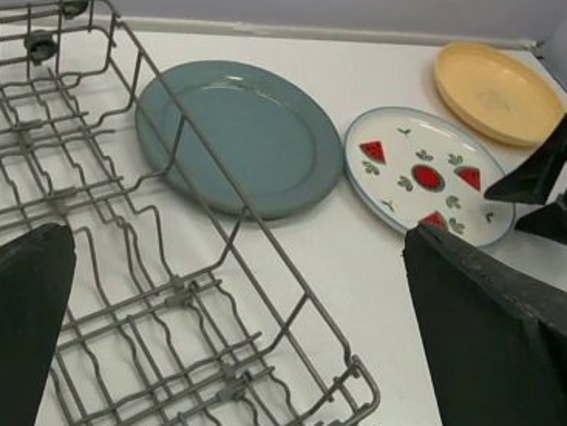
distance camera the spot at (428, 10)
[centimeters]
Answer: 87.5 centimeters
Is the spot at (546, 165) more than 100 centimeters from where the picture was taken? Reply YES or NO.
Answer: NO
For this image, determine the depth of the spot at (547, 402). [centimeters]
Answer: 8.0 centimeters
